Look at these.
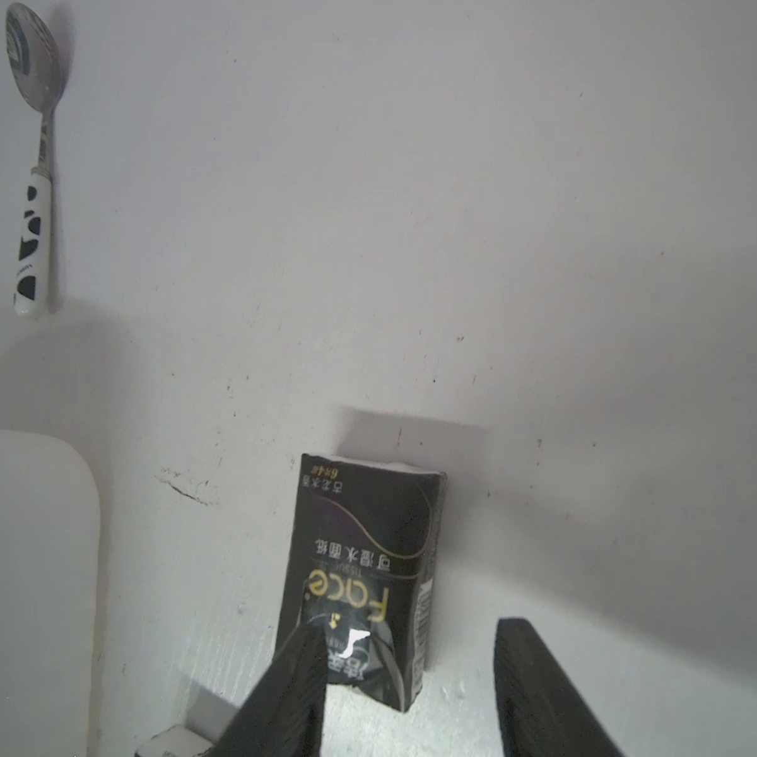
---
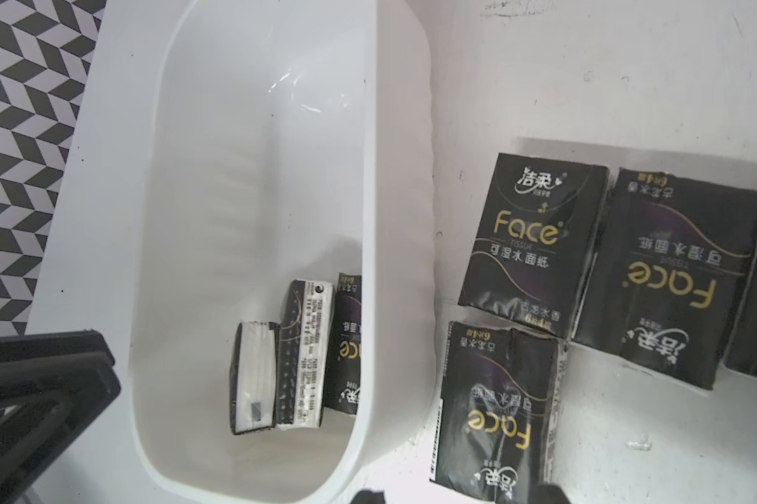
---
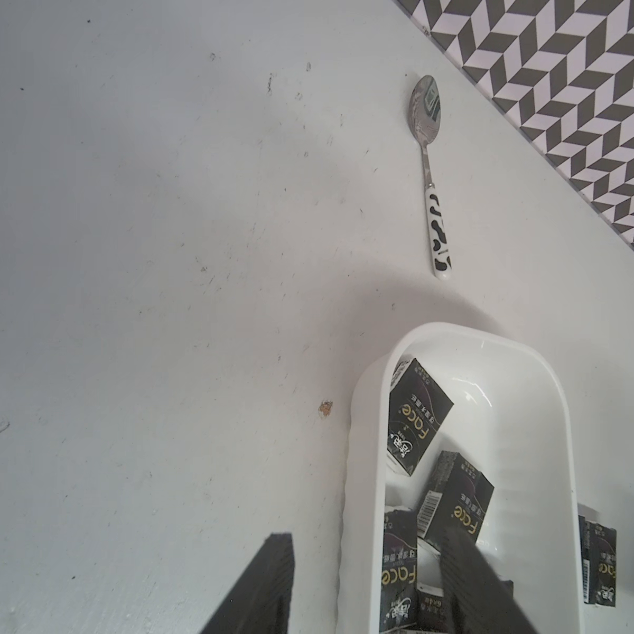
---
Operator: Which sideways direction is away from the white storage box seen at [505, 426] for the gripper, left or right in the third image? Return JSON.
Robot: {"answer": "left"}
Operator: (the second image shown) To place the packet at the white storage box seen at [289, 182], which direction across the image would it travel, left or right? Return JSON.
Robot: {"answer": "left"}
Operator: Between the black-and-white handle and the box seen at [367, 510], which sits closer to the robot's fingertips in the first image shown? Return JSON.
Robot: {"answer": "box"}
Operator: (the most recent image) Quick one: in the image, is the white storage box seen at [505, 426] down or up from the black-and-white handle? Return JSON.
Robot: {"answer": "down"}
